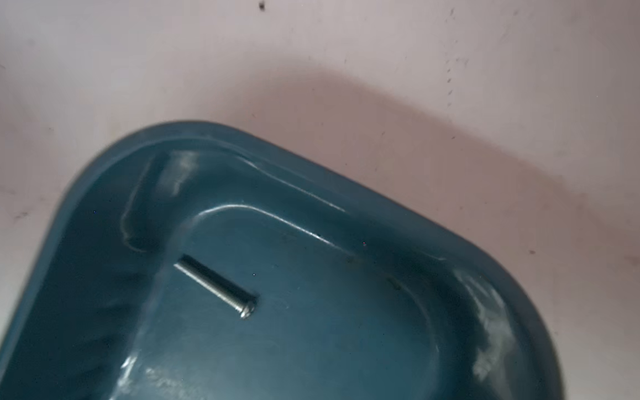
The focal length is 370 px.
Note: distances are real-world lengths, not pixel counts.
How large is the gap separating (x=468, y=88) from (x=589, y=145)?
54 mm

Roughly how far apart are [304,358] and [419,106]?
11.8cm

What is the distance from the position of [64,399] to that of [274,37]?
182mm

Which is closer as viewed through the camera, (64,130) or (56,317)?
(56,317)

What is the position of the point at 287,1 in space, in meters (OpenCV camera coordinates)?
(-0.016, -0.086, 0.184)

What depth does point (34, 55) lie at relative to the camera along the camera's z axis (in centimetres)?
19.0

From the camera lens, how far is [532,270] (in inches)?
6.48

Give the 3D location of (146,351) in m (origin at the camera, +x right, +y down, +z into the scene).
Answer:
(-0.085, 0.069, 0.169)

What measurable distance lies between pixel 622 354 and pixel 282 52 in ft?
0.627

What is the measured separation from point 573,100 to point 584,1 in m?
0.040

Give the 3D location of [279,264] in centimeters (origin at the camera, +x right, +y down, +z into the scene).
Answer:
(-1.9, 2.8, 17.0)

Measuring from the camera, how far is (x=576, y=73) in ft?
0.568

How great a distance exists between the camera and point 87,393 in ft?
0.529

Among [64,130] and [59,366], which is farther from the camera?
[64,130]

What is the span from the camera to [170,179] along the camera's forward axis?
153mm

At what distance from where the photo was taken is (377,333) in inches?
6.46

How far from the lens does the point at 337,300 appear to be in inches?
6.56

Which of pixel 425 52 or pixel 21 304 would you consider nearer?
pixel 21 304

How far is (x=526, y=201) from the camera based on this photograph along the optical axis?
0.551 feet

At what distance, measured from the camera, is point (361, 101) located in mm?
177
